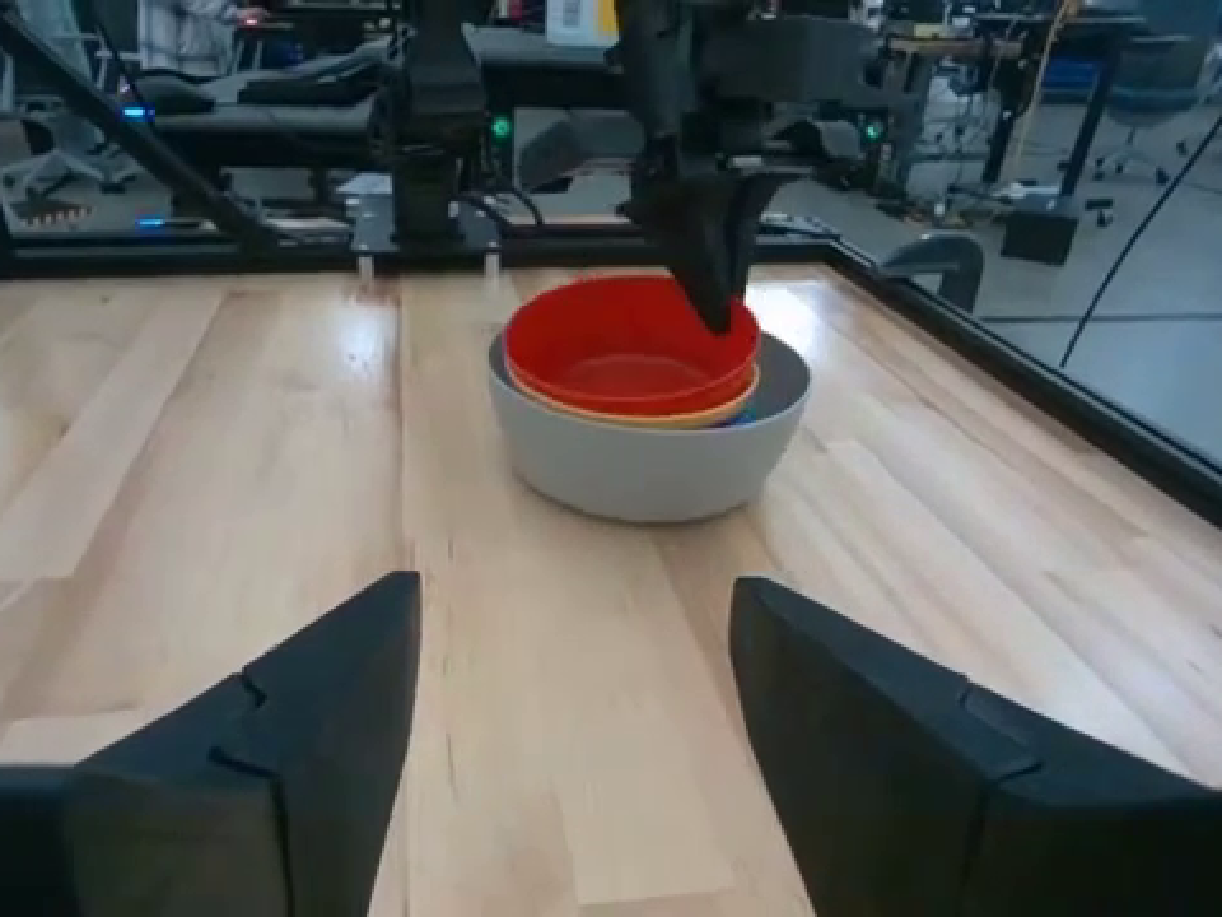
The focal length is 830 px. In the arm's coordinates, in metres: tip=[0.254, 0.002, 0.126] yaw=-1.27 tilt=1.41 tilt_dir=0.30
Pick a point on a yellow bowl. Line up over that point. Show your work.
Yellow bowl: pixel (706, 419)
Going straight down, the gripper lands: below the picture
Offset right in the picture ≈ 0.077 m
Offset up in the picture ≈ 0.243 m
Picture right, in the arm's axes = (cos(yaw), sin(yaw)) = (cos(-1.27), sin(-1.27)) = (0.296, -0.955)
Picture up, in the arm's axes = (-sin(yaw), cos(yaw)) = (0.955, 0.296)
Move = offset right × picture right + offset up × picture up = 0.077 × (0.296, -0.955) + 0.243 × (0.955, 0.296) = (0.255, -0.002) m
Target = tip + move = (0.254, 0.002) + (0.255, -0.002) = (0.509, 0.000) m
Length of the move = √(0.255² + (-0.002)²) = 0.255 m
Lined up before moving (within 0.02 m)? 0.255 ≥ 0.02, so no
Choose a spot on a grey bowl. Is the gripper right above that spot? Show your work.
Grey bowl: pixel (632, 475)
Going straight down, the gripper lands: below the picture
Offset right in the picture ≈ 0.044 m
Offset up in the picture ≈ 0.233 m
Picture right, in the arm's axes = (cos(yaw), sin(yaw)) = (cos(-1.27), sin(-1.27)) = (0.296, -0.955)
Picture up, in the arm's axes = (-sin(yaw), cos(yaw)) = (0.955, 0.296)
Move = offset right × picture right + offset up × picture up = 0.044 × (0.296, -0.955) + 0.233 × (0.955, 0.296) = (0.236, 0.027) m
Target = tip + move = (0.254, 0.002) + (0.236, 0.027) = (0.490, 0.029) m
Length of the move = √(0.236² + 0.027²) = 0.238 m
Lined up (within 0.02 m)? 0.238 ≥ 0.02, so no
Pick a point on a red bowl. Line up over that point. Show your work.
Red bowl: pixel (614, 352)
Going straight down, the gripper lands: below the picture
Offset right in the picture ≈ 0.046 m
Offset up in the picture ≈ 0.338 m
Picture right, in the arm's axes = (cos(yaw), sin(yaw)) = (cos(-1.27), sin(-1.27)) = (0.296, -0.955)
Picture up, in the arm's axes = (-sin(yaw), cos(yaw)) = (0.955, 0.296)
Move = offset right × picture right + offset up × picture up = 0.046 × (0.296, -0.955) + 0.338 × (0.955, 0.296) = (0.336, 0.056) m
Target = tip + move = (0.254, 0.002) + (0.336, 0.056) = (0.590, 0.058) m
Length of the move = √(0.336² + 0.056²) = 0.341 m
Lined up before moving (within 0.02 m)? 0.341 ≥ 0.02, so no
